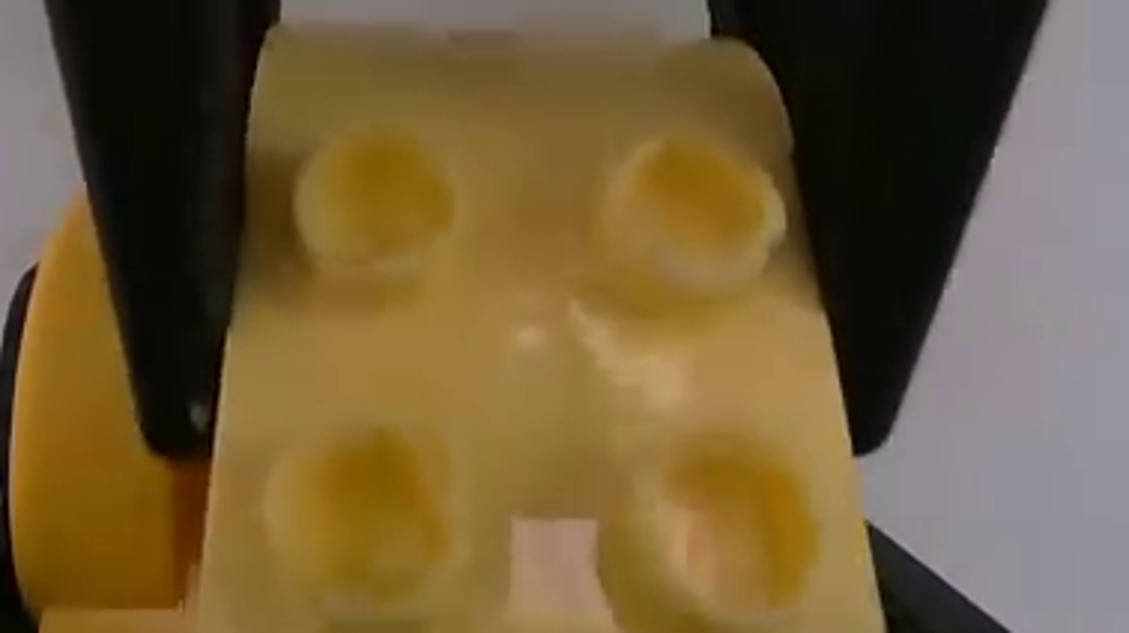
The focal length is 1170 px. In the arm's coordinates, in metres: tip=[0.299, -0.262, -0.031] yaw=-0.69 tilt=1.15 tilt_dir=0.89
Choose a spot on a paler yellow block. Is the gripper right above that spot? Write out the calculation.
Paler yellow block: pixel (536, 476)
Spot straight below the gripper: (405, 568)
Offset right in the image ~ 0.008 m
Offset up in the image ~ -0.009 m (as if seen from straight overhead; perspective puts the point's pixel above the landing spot)
Image right, in the arm's axes = (cos(yaw), sin(yaw)) = (cos(-0.69), sin(-0.69)) = (0.771, -0.637)
Image up, in the arm's axes = (-sin(yaw), cos(yaw)) = (0.637, 0.771)
Move = offset right * image right + offset up * image up = 0.008 * (0.771, -0.637) + (-0.009) * (0.637, 0.771) = (0.000, -0.012) m
New position = tip + move = (0.299, -0.262) + (0.000, -0.012) = (0.299, -0.274) m
Length of the move = sqrt(0.000**2 + (-0.012)**2) = 0.012 m
Lined up (within 0.02 m)? 0.012 < 0.02, so yes
